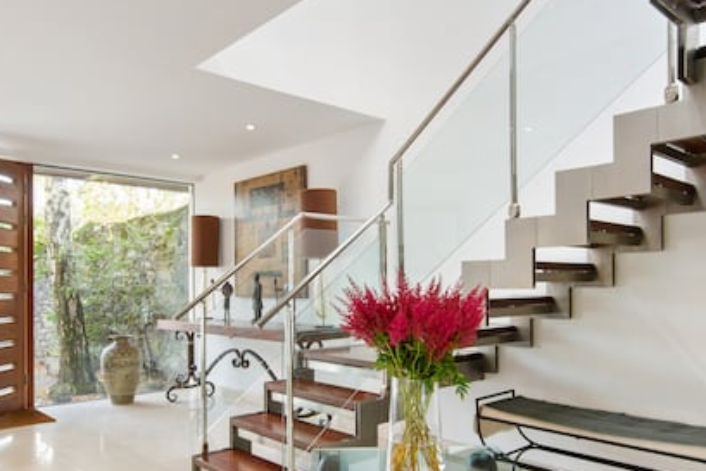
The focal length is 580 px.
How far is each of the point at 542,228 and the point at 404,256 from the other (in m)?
1.14

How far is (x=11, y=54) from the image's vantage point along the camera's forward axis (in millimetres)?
3728

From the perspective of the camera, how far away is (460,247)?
148 inches

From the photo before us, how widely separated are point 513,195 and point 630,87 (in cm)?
83

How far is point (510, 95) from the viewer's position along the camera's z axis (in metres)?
3.42

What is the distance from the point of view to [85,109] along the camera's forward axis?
4820 mm

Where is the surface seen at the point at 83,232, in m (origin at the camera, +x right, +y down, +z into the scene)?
(-3.04, -0.02, 6.59)

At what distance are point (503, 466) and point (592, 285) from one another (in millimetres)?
1752

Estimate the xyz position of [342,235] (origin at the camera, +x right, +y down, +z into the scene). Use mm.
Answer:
(-92, 20, 5213)

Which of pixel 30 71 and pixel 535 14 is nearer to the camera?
pixel 535 14

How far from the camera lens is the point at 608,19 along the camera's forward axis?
311 cm

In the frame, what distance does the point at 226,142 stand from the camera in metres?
5.88

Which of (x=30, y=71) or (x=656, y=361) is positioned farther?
(x=30, y=71)

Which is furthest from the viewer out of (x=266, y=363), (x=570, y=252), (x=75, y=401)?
(x=75, y=401)

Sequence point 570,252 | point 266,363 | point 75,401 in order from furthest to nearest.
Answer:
1. point 75,401
2. point 266,363
3. point 570,252

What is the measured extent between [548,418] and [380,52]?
3368 millimetres

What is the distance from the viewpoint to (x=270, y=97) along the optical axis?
15.2 feet

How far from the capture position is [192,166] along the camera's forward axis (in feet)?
22.7

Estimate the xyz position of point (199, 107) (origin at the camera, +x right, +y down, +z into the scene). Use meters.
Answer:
(-1.24, -1.01, 4.82)

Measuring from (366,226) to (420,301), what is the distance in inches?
90.2

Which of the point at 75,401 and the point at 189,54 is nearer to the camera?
the point at 189,54

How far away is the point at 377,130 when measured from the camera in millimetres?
5300

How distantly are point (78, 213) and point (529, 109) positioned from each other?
5.23 meters
